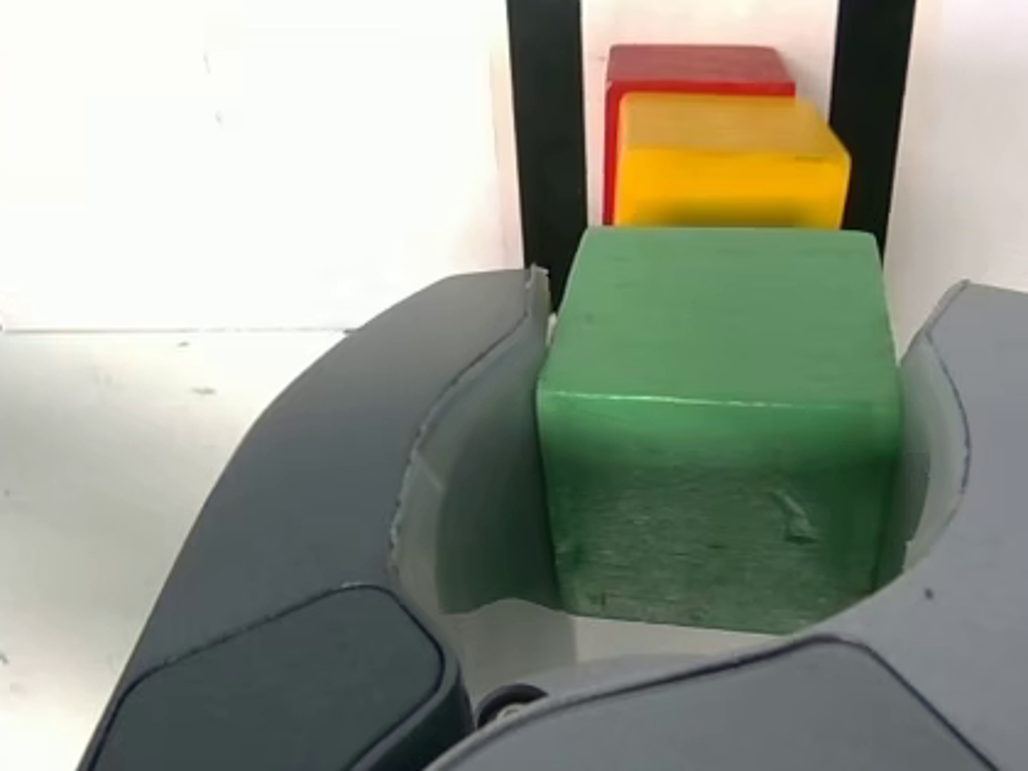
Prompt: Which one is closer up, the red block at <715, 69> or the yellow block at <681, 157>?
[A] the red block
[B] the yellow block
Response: [B]

